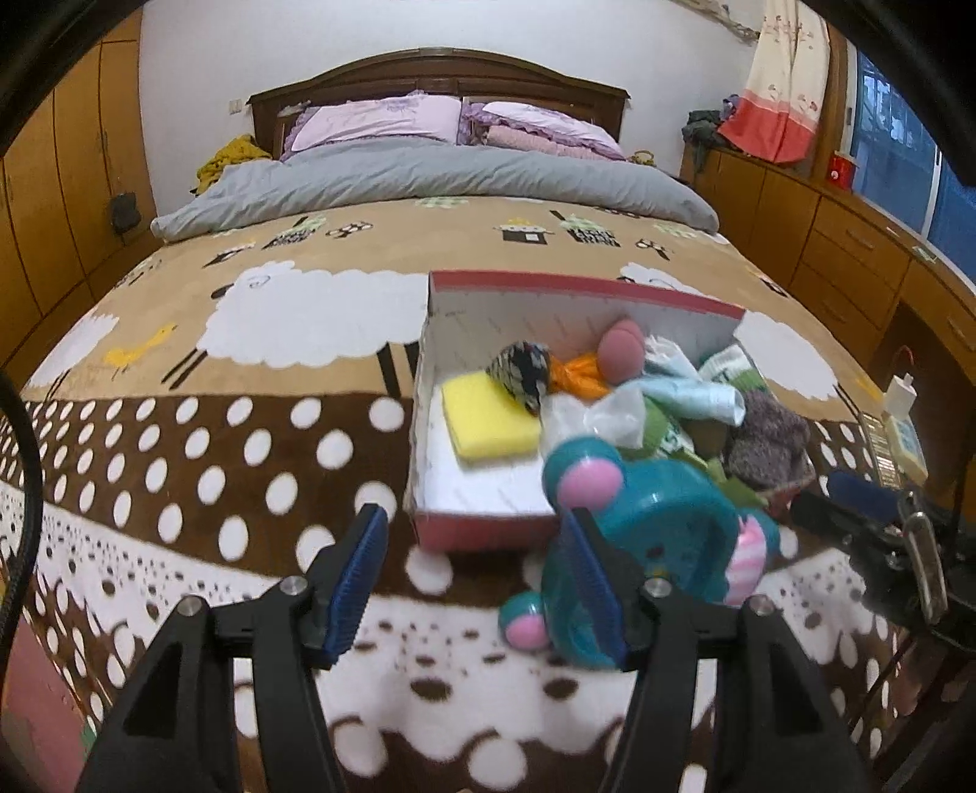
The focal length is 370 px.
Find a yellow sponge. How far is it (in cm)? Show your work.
Position in the image: (486, 422)
Endpoints: (446, 420), (524, 409)
Span in pixels = √((524 - 446)² + (420 - 409)²) = 79 px
Physical span ≈ 5.3 cm
Distance from the camera = focal length × physical span / span in pixels = 370 × 5.3 / 79 = 24.8 cm
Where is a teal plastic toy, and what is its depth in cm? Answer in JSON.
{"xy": [659, 510], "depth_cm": 12.5}
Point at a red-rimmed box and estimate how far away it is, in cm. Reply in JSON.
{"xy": [496, 494], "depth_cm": 23.0}
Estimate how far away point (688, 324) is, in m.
0.28
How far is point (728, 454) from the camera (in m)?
0.23
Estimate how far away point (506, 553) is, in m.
0.20
